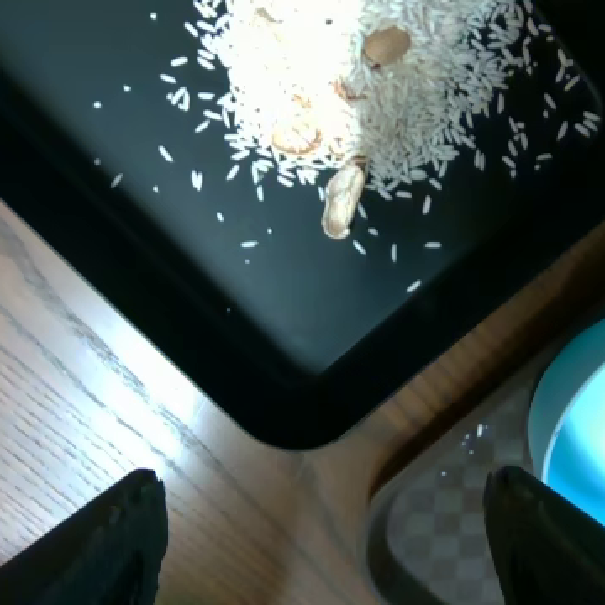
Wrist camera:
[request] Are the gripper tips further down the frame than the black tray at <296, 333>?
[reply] yes
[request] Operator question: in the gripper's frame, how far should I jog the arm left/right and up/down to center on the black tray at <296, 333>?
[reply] 10 millimeters to the left / 38 millimeters down
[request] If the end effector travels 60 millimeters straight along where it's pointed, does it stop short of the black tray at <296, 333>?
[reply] yes
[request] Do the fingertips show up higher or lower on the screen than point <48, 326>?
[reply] lower
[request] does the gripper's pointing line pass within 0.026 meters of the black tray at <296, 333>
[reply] no
